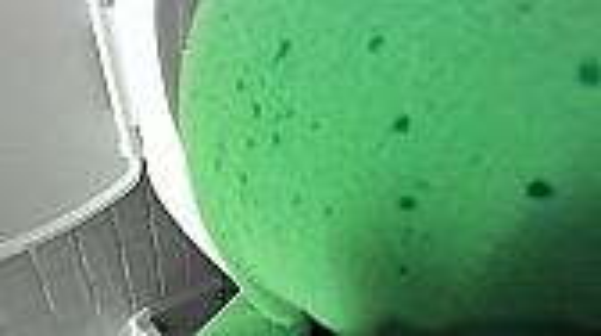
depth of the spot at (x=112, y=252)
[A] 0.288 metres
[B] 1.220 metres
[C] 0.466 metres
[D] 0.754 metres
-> [D]
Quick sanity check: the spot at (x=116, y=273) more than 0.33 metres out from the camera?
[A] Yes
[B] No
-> [A]
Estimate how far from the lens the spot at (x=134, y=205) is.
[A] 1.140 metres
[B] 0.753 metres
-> [B]
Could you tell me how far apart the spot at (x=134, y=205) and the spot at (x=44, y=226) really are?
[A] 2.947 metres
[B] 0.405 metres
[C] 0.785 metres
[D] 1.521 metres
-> [B]
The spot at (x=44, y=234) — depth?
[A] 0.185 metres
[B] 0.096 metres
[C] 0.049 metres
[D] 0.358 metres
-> [D]
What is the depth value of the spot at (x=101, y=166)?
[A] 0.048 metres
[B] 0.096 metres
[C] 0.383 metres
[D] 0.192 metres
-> [C]
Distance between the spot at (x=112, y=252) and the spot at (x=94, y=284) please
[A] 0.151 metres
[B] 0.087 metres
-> [B]
